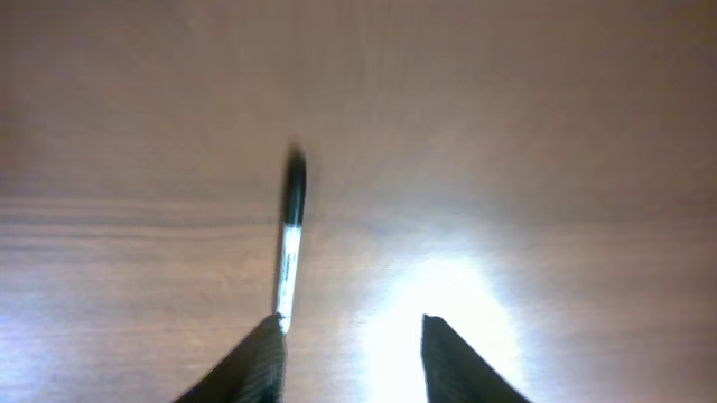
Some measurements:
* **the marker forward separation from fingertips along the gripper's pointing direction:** 16.6 cm
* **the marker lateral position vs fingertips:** 4.1 cm to the left
